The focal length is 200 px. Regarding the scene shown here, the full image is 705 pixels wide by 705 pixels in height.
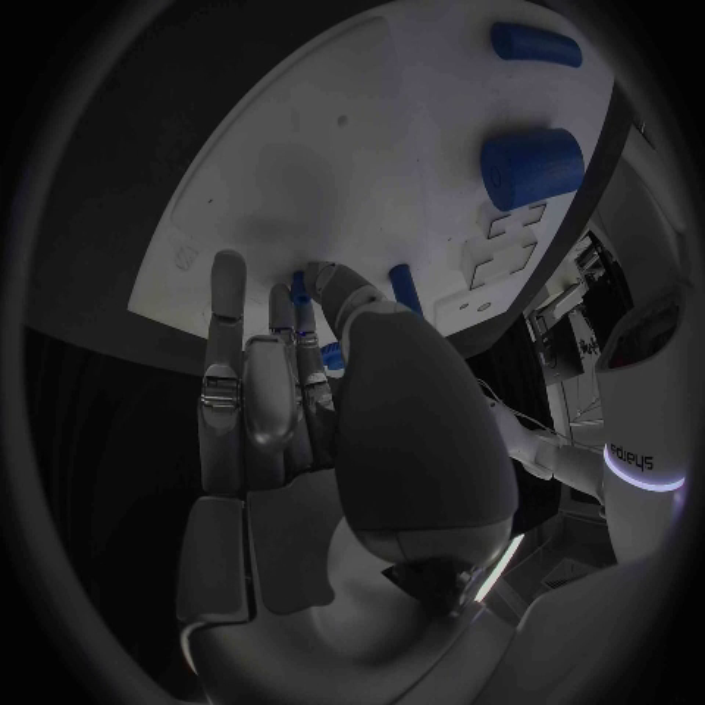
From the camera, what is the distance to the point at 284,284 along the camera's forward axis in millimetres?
127

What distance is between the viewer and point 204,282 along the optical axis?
0.381 ft

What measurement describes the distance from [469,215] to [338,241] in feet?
0.33

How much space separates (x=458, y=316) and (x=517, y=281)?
0.10 metres

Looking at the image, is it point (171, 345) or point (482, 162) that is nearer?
point (482, 162)

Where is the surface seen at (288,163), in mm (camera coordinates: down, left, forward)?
(-59, 23, 62)

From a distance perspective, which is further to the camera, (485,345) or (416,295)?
(485,345)

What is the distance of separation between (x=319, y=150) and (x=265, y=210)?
33 mm

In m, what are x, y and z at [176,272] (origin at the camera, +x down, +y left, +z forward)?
(-0.042, 0.114, 0.099)

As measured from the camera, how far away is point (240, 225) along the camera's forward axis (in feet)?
0.26

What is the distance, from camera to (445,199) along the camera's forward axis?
0.10 meters

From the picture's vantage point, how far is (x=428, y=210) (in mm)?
110

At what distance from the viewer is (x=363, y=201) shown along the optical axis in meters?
0.09

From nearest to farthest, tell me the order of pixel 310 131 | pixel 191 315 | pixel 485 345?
pixel 310 131 < pixel 191 315 < pixel 485 345

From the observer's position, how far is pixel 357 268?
127 mm

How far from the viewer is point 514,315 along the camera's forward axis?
1.231 feet

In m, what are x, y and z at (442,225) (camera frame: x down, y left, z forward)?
(-0.073, -0.069, 0.122)

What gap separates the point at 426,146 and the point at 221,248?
0.368 feet

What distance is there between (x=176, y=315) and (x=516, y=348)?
5.858 feet

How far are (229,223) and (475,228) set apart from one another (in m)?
0.17

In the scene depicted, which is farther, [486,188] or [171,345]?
[171,345]

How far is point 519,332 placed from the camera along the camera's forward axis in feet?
3.91

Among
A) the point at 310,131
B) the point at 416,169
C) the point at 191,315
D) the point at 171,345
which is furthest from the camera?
the point at 171,345
